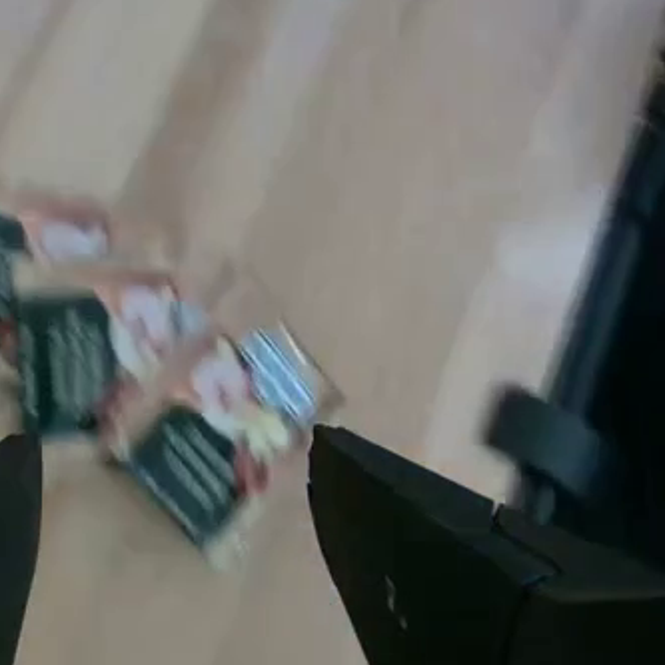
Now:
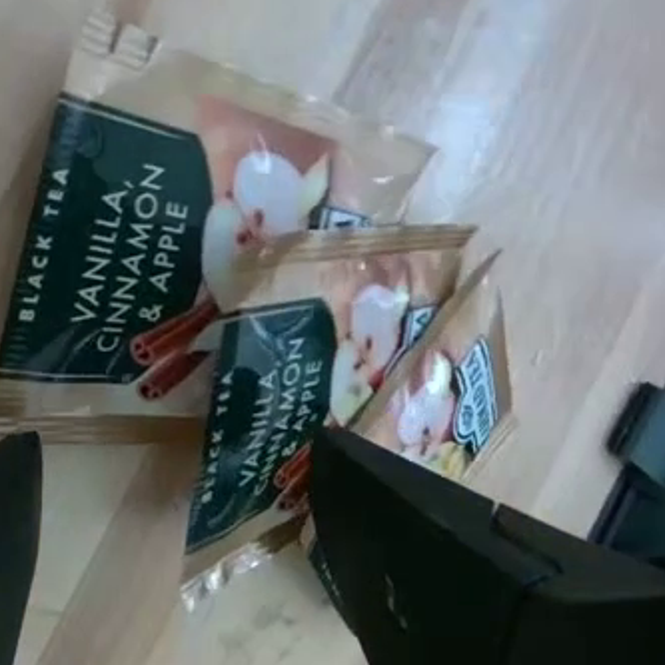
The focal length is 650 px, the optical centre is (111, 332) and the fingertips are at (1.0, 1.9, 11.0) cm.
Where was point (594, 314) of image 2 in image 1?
[419, 337]
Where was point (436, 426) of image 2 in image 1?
[233, 388]
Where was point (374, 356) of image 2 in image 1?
[152, 333]
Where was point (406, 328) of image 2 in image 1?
[181, 319]
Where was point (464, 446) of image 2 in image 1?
[275, 409]
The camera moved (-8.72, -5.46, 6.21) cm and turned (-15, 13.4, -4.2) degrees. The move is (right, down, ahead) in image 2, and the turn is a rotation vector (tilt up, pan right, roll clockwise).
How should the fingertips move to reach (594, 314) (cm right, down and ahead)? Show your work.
Match in image 1: (419, 337)
Lens distortion: small
Corrected for the turn = (419, 337) rotated by (15, -13.4, 4.2) degrees = (259, 185)
Disparity in x = 259 - 594 = -335 px
Pixels from centre = 259 - 111 = 148 px
Depth = (focal length · move right - pixels from centre · move ahead) / disparity = (650 · (-8.72) - 148 · 6.21) / (-335) = (-5668 - 919.08) / (-335) = -6587.08 / (-335) = 19.7 cm
Right of the camera ≈ 14.8 cm
Down from the camera ≈ -0.6 cm
From the fingertips = (right, down, depth) - fingertips = (14.8, -0.6, 19.7) - (1.0, 1.9, 11.0) = (13.8, -2.5, 8.7) cm
Between the fingers? no
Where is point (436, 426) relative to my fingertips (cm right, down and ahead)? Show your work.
Match in image 1: (233, 388)
Lens distortion: small
Corrected for the turn = (233, 388) rotated by (15, -13.4, 4.2) degrees = (81, 220)
Disparity in x = 81 - 436 = -355 px
Pixels from centre = 81 - 111 = -30 px
Depth = (focal length · move right - pixels from centre · move ahead) / disparity = (650 · (-8.72) - (-30) · 6.21) / (-355) = (-5668 - (-186.3)) / (-355) = -5481.7 / (-355) = 15.4 cm
Right of the camera = (x - centre x) · depth / focal length = (436 - 111) · 15.4 / 650 = 7.7 cm
Down from the camera = (y - centre y) · depth / focal length = (426 - 332) · 15.4 / 650 = 2.2 cm
From the fingertips = (right, down, depth) - fingertips = (7.7, 2.2, 15.4) - (1.0, 1.9, 11.0) = (6.7, 0.3, 4.4) cm
Between the fingers? no
